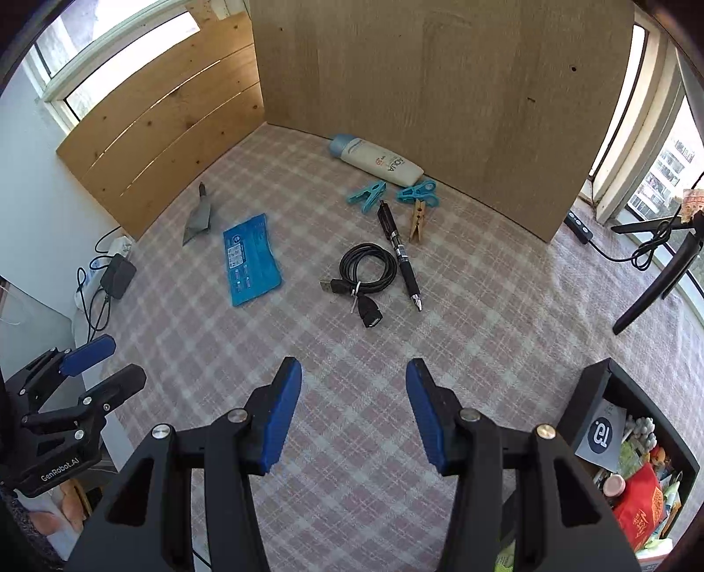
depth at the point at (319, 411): 23.1 cm
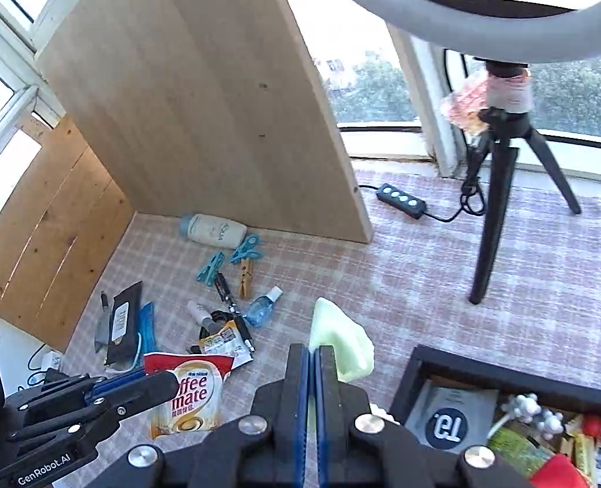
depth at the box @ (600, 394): 17.7 cm
